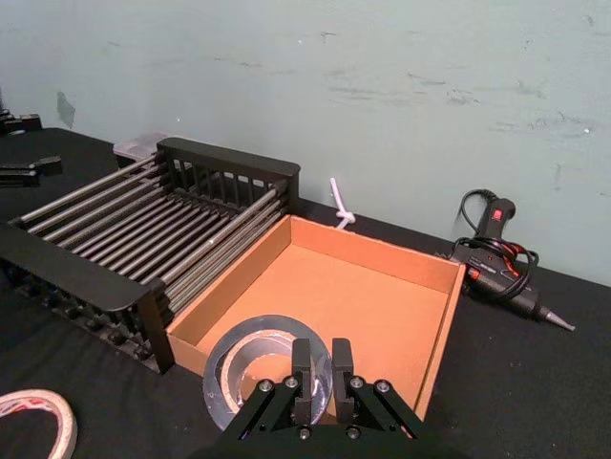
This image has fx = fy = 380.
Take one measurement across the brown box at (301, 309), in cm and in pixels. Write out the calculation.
Actual span ~ 20.1 cm
Endpoints: (211, 285), (443, 349)
Span in pixels = sqrt((443 - 211)**2 + (349 - 285)**2) = 241 px
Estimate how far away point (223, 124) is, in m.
0.572
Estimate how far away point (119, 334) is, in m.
0.323
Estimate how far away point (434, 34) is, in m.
0.372
